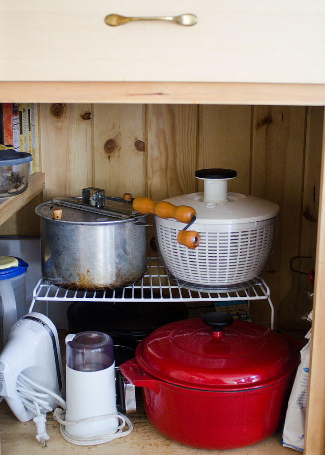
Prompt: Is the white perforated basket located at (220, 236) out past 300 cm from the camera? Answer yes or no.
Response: No

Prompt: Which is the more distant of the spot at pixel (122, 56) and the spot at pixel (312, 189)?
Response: The spot at pixel (312, 189), I'd say.

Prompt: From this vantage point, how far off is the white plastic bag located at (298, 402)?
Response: 118 cm, roughly.

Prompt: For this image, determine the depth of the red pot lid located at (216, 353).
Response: 120 cm from the camera.

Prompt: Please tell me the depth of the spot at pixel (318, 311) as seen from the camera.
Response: 110 cm from the camera.

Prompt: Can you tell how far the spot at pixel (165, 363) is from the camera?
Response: Close to 119 cm.

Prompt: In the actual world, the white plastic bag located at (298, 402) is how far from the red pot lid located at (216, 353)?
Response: approx 15 cm

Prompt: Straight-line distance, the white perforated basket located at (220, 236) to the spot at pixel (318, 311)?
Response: Estimated: 23 cm.

